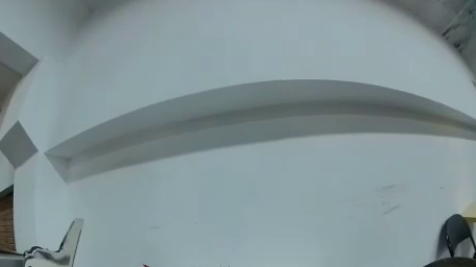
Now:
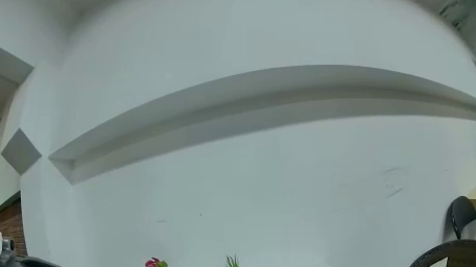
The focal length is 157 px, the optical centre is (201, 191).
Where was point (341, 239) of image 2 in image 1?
[336, 254]
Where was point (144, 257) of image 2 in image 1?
[135, 264]
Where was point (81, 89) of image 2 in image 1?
[84, 86]
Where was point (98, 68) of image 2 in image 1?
[102, 67]
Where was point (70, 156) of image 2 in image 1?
[67, 154]
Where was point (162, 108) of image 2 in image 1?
[164, 113]
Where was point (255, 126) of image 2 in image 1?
[256, 137]
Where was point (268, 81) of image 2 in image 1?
[272, 93]
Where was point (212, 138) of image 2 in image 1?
[212, 146]
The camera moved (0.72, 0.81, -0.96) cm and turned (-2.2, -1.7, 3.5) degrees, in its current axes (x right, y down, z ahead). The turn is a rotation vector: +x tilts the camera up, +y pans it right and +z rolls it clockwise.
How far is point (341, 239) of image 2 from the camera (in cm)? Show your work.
In image 1: (336, 254)
Lens distortion: too large to triangulate
Depth ≈ 50.4 cm
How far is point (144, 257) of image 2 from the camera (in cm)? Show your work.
In image 1: (135, 264)
Lens distortion: too large to triangulate
Depth ≈ 67.9 cm
